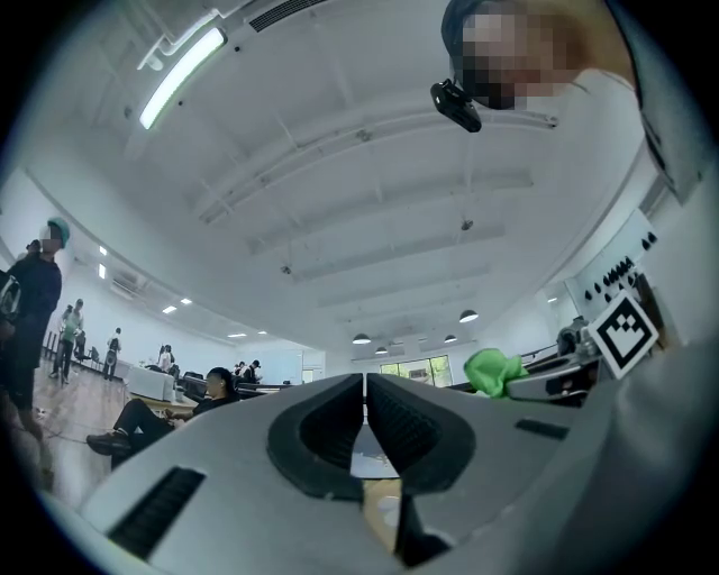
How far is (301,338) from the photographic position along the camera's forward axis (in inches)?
175.82

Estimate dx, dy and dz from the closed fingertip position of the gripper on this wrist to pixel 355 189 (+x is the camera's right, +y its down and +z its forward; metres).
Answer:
(-0.077, -1.500, 2.209)

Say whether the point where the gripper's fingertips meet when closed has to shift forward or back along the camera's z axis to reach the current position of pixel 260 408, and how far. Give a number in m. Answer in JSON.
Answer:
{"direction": "back", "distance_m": 0.054}

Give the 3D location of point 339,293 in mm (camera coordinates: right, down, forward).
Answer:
(-584, 220, 4813)

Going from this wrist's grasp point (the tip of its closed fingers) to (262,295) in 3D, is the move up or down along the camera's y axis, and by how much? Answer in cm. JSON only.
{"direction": "down", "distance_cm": 16.6}

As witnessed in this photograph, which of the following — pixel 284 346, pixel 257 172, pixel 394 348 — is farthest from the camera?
pixel 394 348

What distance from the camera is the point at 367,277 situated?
167.76 inches

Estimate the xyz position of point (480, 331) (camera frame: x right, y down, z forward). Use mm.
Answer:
(4952, 1897, 6003)

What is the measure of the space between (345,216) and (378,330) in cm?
450.5

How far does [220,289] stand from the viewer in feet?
8.508

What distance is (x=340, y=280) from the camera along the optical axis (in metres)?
4.276

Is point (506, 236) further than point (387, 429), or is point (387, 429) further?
point (506, 236)

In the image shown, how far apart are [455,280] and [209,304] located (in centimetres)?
566.7

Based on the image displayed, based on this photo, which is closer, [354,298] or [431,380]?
[354,298]

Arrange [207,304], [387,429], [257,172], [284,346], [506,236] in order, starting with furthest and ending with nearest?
[284,346] > [506,236] > [207,304] > [257,172] > [387,429]

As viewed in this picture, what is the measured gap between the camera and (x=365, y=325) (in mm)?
5811

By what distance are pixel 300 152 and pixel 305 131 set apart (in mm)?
237

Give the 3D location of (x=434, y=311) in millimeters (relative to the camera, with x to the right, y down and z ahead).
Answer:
(2495, 866, 5399)

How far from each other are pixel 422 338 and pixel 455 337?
1273mm

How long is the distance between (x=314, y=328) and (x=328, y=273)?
6.298 ft

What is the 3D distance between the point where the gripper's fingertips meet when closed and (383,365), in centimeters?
668.9

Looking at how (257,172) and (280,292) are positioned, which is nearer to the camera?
(257,172)

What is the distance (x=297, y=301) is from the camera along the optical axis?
436.1 cm

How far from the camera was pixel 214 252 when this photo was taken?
8.171 feet

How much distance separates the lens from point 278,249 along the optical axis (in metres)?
3.227

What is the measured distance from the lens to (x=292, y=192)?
7.360 ft

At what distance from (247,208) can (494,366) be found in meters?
3.254
